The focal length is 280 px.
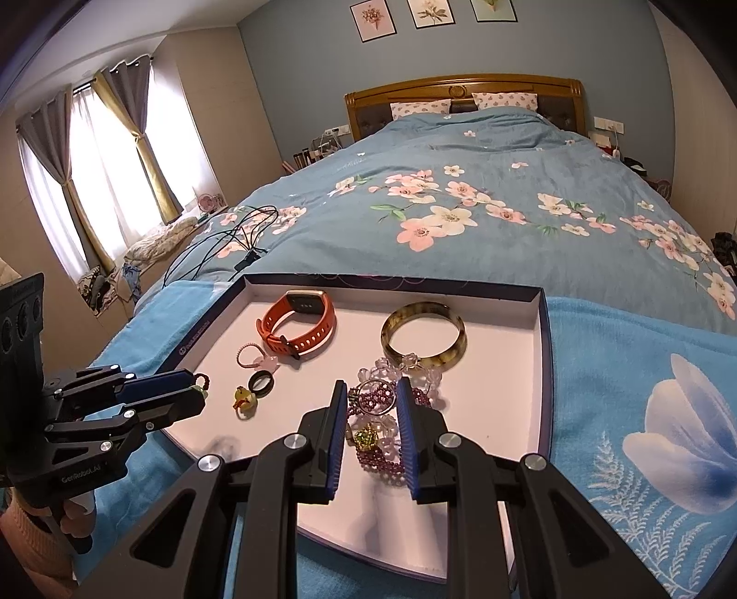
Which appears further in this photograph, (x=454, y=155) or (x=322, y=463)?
(x=454, y=155)

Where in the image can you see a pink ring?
(242, 356)

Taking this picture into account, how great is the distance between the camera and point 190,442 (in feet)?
0.587

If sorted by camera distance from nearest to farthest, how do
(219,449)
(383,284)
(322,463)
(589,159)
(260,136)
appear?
(322,463) < (219,449) < (383,284) < (589,159) < (260,136)

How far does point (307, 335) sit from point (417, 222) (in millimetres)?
326

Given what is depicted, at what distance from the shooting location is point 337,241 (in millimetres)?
476

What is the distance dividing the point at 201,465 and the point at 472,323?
19.4 cm

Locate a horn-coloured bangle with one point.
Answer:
(388, 335)

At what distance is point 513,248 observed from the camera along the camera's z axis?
374 mm

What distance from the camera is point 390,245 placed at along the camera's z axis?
0.433m

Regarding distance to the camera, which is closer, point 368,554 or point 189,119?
point 368,554

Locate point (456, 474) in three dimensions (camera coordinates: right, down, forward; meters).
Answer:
(0.023, 0.042, 0.066)

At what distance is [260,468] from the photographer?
0.065 m

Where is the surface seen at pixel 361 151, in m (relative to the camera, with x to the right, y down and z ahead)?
(-0.045, -0.878, 1.300)

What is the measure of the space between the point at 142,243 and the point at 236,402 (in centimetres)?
226.0

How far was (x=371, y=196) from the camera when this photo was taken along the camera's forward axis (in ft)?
1.834

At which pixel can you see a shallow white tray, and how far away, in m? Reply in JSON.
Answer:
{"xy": [546, 346], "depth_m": 0.146}

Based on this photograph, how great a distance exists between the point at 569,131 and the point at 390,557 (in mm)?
2172

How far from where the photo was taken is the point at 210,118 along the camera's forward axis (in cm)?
167.2

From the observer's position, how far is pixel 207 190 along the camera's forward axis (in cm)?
206.8

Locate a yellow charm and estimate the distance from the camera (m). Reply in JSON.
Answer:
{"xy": [243, 399], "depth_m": 0.186}
